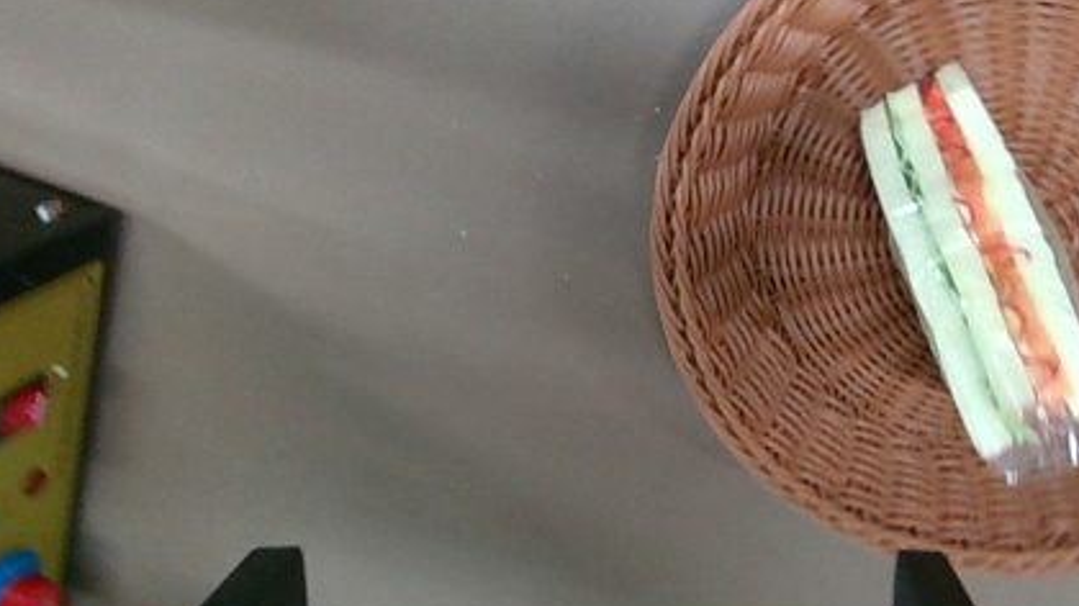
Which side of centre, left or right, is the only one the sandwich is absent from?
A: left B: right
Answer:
A
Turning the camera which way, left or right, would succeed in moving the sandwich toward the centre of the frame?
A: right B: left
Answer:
A
